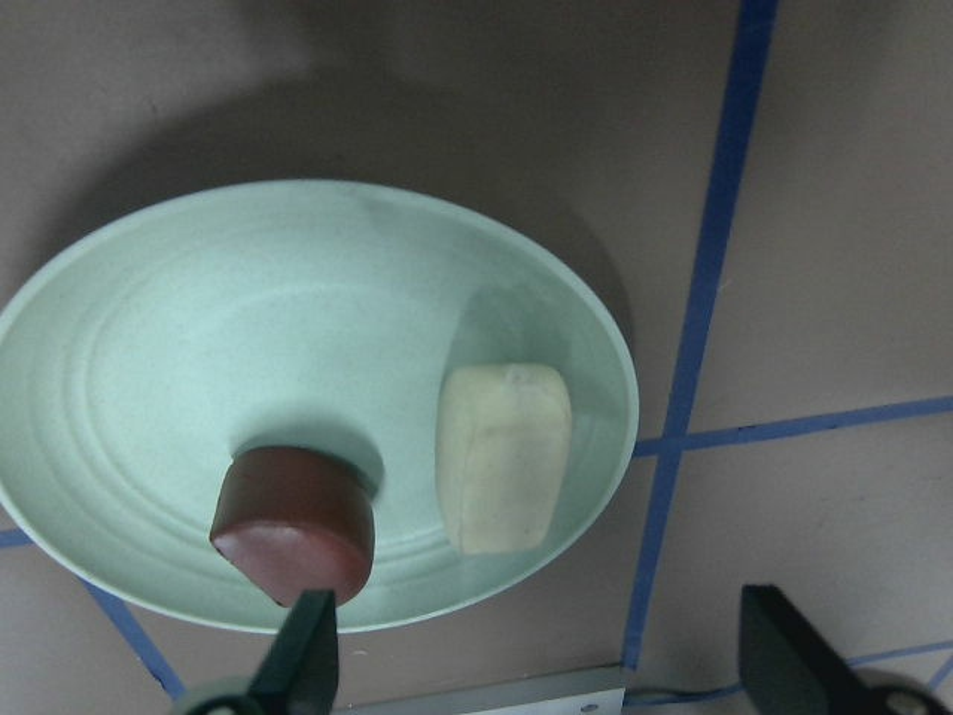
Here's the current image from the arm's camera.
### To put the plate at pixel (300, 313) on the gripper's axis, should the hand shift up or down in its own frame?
Up.

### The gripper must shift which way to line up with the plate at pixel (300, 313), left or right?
Left.

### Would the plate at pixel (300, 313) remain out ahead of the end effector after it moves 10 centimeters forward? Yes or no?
No.

